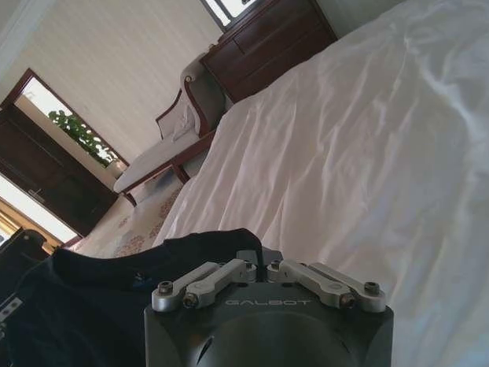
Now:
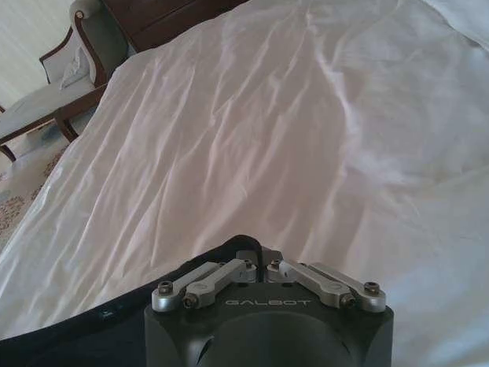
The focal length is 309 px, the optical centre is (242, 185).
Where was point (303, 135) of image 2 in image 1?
[420, 148]
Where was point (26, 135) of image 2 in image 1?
[144, 183]
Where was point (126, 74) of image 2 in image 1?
[232, 119]
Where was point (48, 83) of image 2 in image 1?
[161, 139]
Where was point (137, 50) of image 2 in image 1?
[233, 101]
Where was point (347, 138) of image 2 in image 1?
[473, 144]
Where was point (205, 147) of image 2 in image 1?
[317, 170]
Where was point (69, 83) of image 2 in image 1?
[179, 136]
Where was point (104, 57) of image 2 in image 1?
[207, 111]
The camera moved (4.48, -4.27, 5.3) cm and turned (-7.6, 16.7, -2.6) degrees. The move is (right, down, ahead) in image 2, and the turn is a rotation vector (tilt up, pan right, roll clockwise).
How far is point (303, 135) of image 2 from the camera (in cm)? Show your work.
Match in image 1: (420, 148)
Lens distortion: small
With the camera's turn undone = (420, 148) rotated by (7.6, -16.7, 2.6) degrees = (319, 117)
Disparity in y = 117 - 135 = -18 px
Pixels from centre = 117 - 185 = -68 px
Depth = (focal length * move down - pixels from centre * move ahead) / disparity = (309 * (-4.27) - (-68) * 5.3) / (-18) = (-1319.43 - (-360.4)) / (-18) = -959.03 / (-18) = 53.3 cm
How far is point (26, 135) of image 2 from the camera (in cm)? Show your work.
Match in image 1: (144, 183)
Lens distortion: small
With the camera's turn undone = (144, 183) rotated by (7.6, -16.7, 2.6) degrees = (30, 130)
Disparity in y = 130 - 135 = -5 px, too small to triangulate
Depth by eye ≈ 369.6 cm
